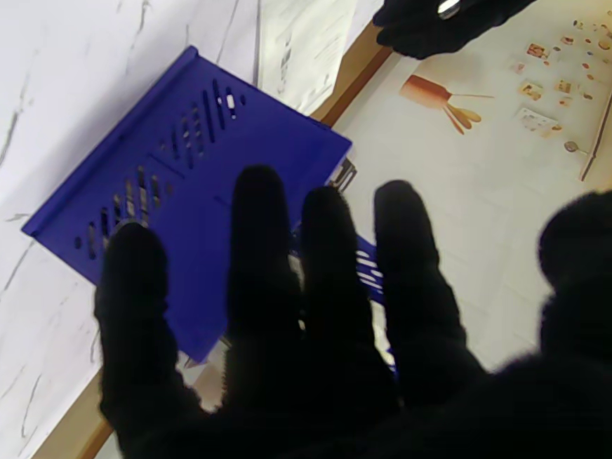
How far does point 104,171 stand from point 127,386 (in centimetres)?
16.9

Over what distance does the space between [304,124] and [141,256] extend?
0.604 feet

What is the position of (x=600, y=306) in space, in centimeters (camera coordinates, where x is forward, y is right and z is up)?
(6.6, 4.8, -1.3)

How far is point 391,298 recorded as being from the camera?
11.1 centimetres

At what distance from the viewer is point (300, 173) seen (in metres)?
0.246

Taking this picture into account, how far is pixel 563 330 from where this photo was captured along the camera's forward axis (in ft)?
0.222

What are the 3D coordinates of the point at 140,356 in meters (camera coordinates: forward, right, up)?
(0.090, -0.041, -0.031)

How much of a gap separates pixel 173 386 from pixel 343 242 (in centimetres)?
6.3

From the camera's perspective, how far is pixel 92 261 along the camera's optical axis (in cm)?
20.2

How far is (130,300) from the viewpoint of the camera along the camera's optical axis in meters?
0.093

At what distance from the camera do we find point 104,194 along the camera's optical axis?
21.4cm

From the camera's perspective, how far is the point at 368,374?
9.4cm

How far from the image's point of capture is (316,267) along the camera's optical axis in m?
0.113

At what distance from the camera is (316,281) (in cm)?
11.0

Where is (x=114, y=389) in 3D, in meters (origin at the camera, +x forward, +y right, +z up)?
(0.088, -0.046, -0.039)
